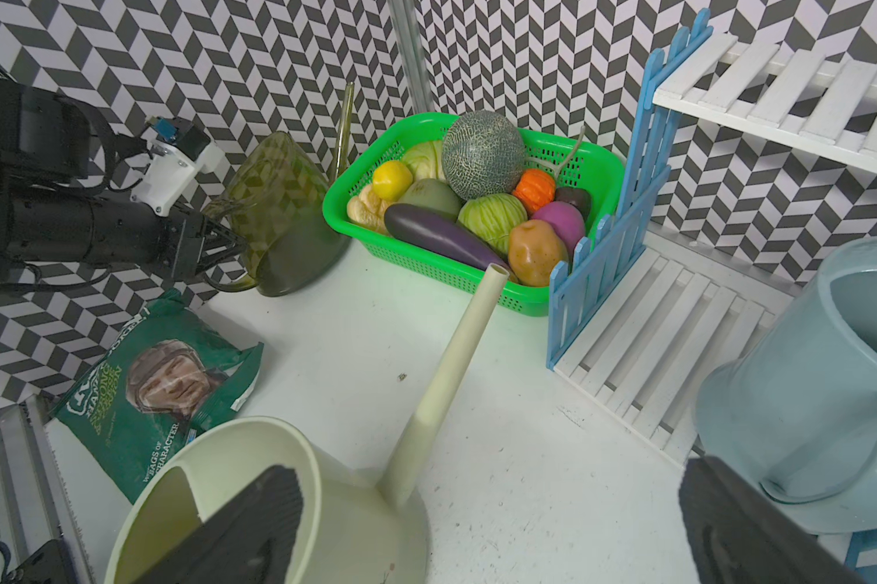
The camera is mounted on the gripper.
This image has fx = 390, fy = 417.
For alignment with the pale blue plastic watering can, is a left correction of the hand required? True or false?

false

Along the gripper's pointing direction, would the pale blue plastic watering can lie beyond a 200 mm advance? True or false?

false

